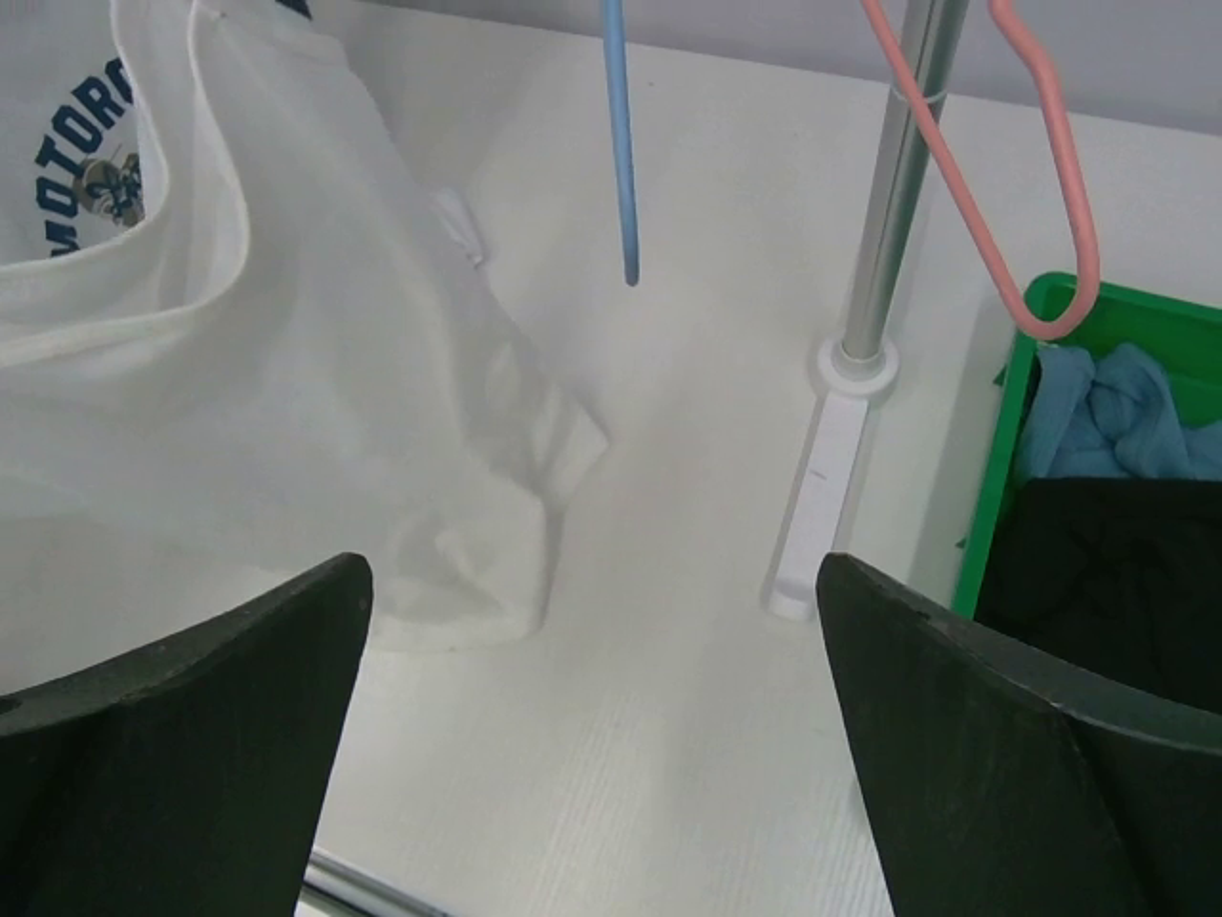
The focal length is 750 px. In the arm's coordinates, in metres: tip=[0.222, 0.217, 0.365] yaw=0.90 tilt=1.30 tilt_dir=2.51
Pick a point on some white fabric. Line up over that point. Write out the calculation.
White fabric: at (188, 342)
Where the gripper would land: (671, 728)
Gap right in the image ≈ -0.155 m
Gap up in the image ≈ 0.105 m
Image right, in the arm's axes = (cos(yaw), sin(yaw)) = (cos(0.90), sin(0.90)) = (0.622, 0.783)
Image up, in the arm's axes = (-sin(yaw), cos(yaw)) = (-0.783, 0.622)
Move = gap right · image right + gap up · image up = -0.155 · (0.622, 0.783) + 0.105 · (-0.783, 0.622) = (-0.179, -0.056) m
Goal = tip + move = (0.222, 0.217) + (-0.179, -0.056) = (0.043, 0.161) m
Distance to move = √((-0.179)² + (-0.056)²) = 0.188 m
Lined up to begin with (within 0.02 m)? 0.188 ≥ 0.02, so no
